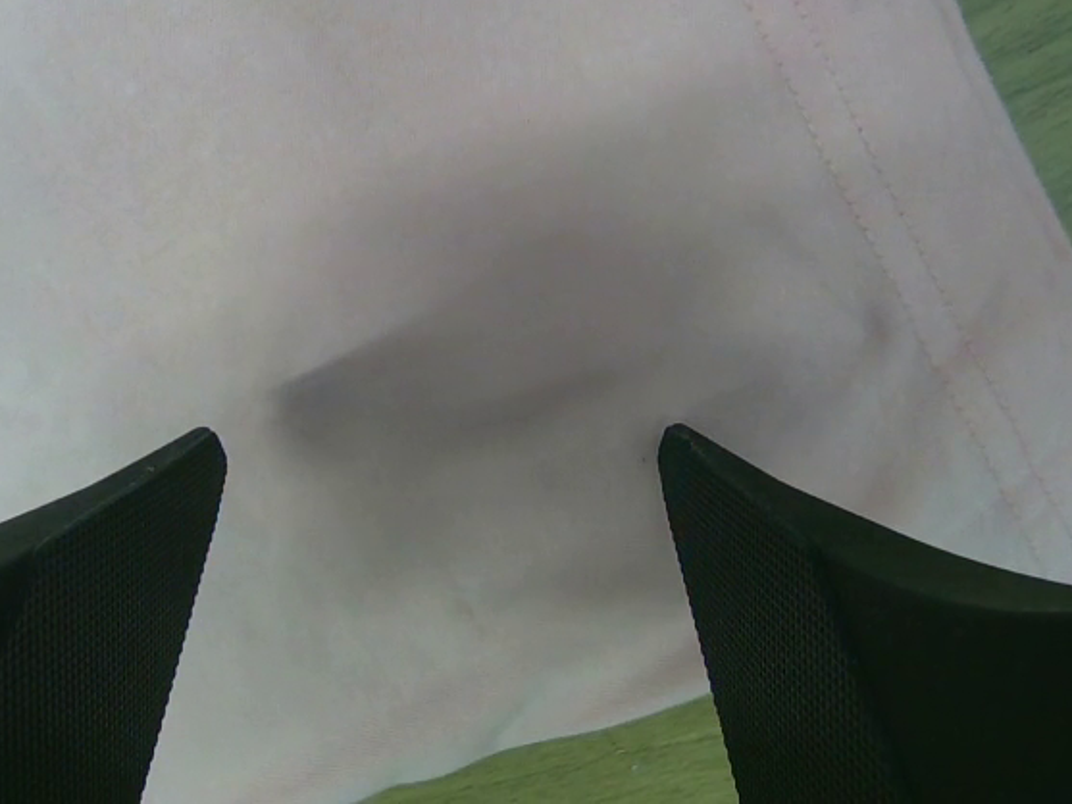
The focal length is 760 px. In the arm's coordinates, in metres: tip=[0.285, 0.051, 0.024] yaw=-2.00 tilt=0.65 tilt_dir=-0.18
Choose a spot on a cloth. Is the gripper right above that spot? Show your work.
Cloth: pixel (433, 189)
Where the gripper would land: (449, 424)
Gap right in the image ≈ -0.002 m
Gap up in the image ≈ 0.050 m
Image right, in the arm's axes = (cos(yaw), sin(yaw)) = (cos(-2.00), sin(-2.00)) = (-0.416, -0.909)
Image up, in the arm's axes = (-sin(yaw), cos(yaw)) = (0.909, -0.416)
Move = gap right × image right + gap up × image up = -0.002 × (-0.416, -0.909) + 0.050 × (0.909, -0.416) = (0.046, -0.019) m
Goal = tip + move = (0.285, 0.051) + (0.046, -0.019) = (0.331, 0.032) m
Distance to move = √(0.046² + (-0.019)²) = 0.050 m
Lined up (within 0.02 m)? 0.050 ≥ 0.02, so no
